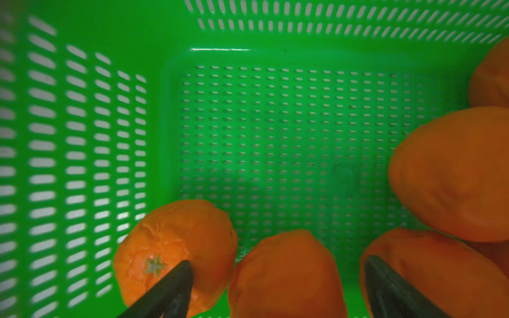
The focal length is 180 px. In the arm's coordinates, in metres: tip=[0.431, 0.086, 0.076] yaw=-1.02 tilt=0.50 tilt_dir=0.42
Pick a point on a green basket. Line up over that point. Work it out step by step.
Green basket: at (253, 106)
Going straight down, the gripper lands at: (263, 230)
Gap right in the picture ≈ -0.008 m
Gap up in the picture ≈ 0.101 m
Picture right, in the arm's axes = (cos(yaw), sin(yaw)) = (cos(-1.02), sin(-1.02)) = (0.523, -0.852)
Picture up, in the arm's axes = (-sin(yaw), cos(yaw)) = (0.852, 0.523)
Move = gap right * picture right + gap up * picture up = -0.008 * (0.523, -0.852) + 0.101 * (0.852, 0.523) = (0.082, 0.060) m
Goal = tip + move = (0.431, 0.086) + (0.082, 0.060) = (0.513, 0.146) m
Length of the move = sqrt(0.082^2 + 0.060^2) = 0.102 m
Lined up before moving (within 0.02 m)? 0.102 >= 0.02, so no
